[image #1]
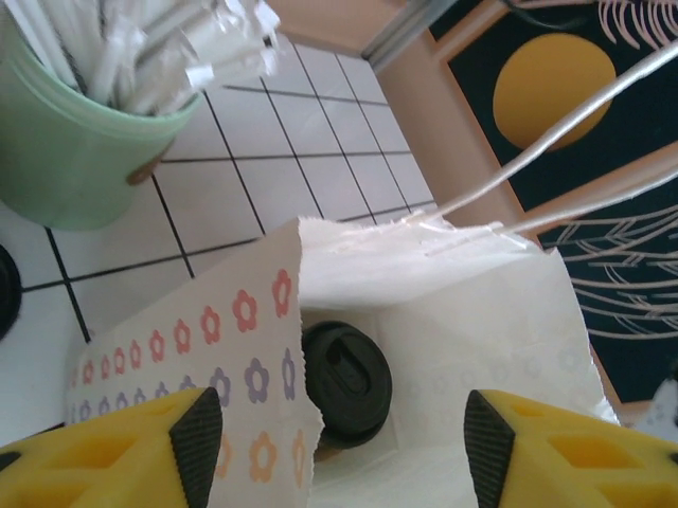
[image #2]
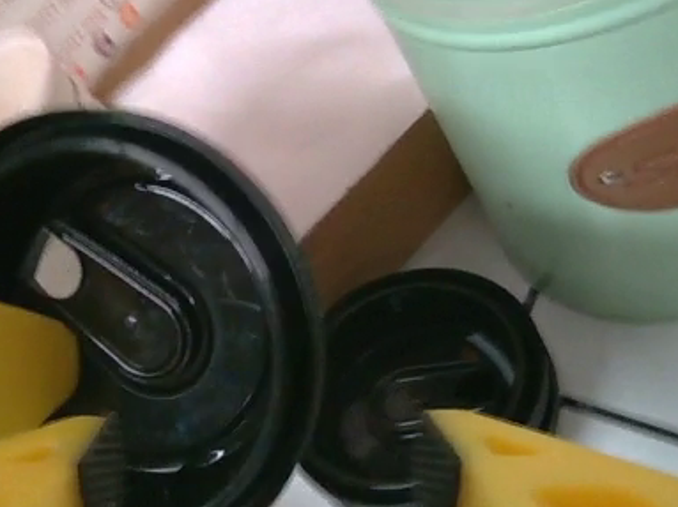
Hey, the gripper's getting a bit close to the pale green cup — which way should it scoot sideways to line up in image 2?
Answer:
right
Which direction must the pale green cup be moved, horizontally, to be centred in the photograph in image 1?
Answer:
right
